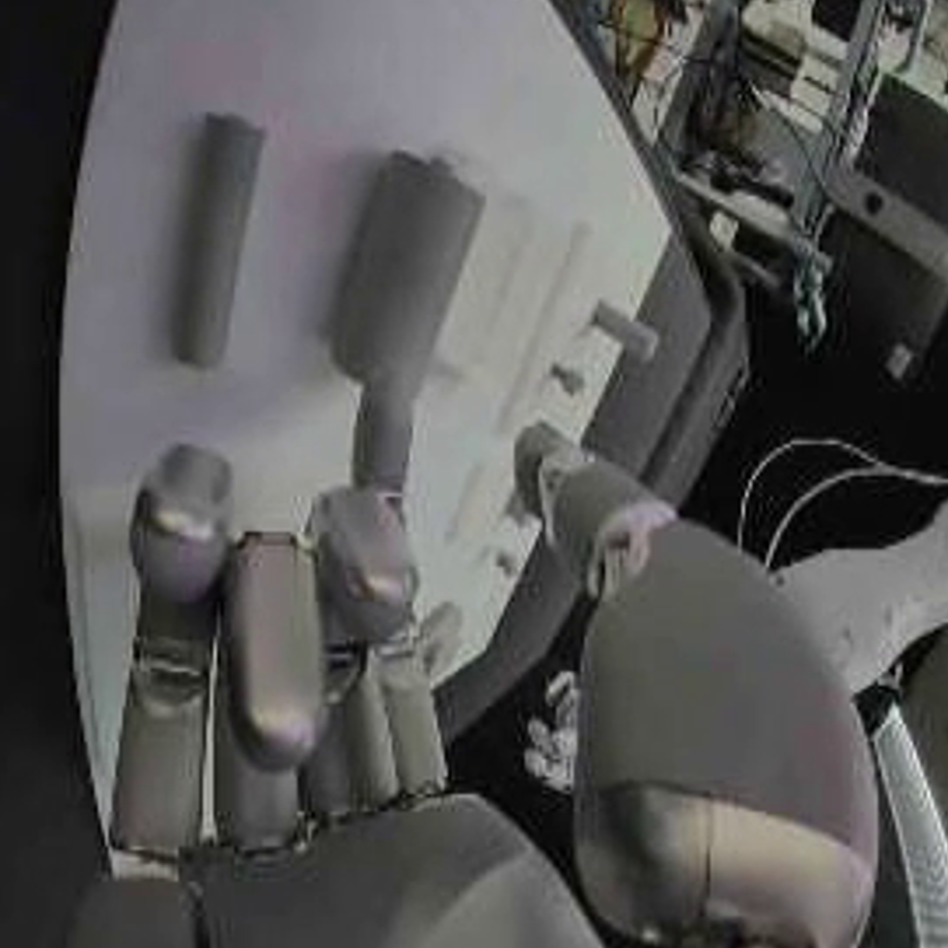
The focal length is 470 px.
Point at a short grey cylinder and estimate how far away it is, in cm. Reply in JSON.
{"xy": [229, 155], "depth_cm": 8.7}
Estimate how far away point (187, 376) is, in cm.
12.1
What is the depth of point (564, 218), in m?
0.220
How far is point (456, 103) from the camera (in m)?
0.138
